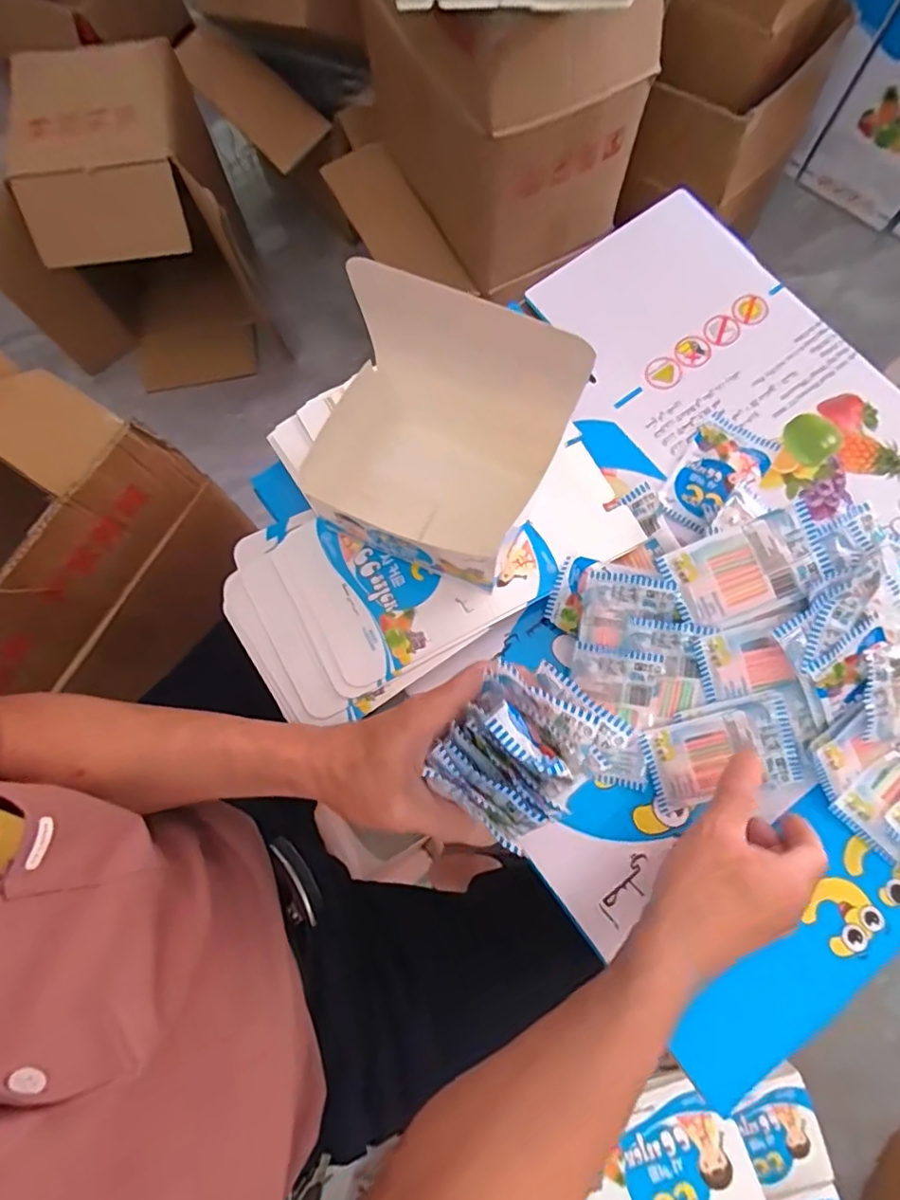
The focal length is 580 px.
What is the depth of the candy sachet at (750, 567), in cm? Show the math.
Endpoints: (676, 588), (820, 530)
Actual size ≈ 11.1 cm
Apparent size = √((820 - 676)² + (588 - 530)²) = 155 px
Distance from the camera = focal length × actual size / apparent size = 580 × 11.1 / 155 = 41.5 cm
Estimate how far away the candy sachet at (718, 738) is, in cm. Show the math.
Endpoints: (651, 778), (800, 742)
Actual size ≈ 11.3 cm
Apparent size = √((800 - 651)² + (778 - 742)²) = 153 px
Distance from the camera = focal length × actual size / apparent size = 580 × 11.3 / 153 = 42.8 cm
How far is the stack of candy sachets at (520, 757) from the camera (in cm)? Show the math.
Endpoints: (490, 672), (618, 777)
Actual size ≈ 9.2 cm
Apparent size = √((618 - 490)² + (777 - 672)²) = 166 px
Distance from the camera = focal length × actual size / apparent size = 580 × 9.2 / 166 = 32.1 cm
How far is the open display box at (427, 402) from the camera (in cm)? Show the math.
Endpoints: (477, 297), (381, 549)
Actual size ≈ 17.6 cm
Apparent size = √((477 - 381)² + (549 - 297)²) = 270 px
Distance from the camera = focal length × actual size / apparent size = 580 × 17.6 / 270 = 37.8 cm
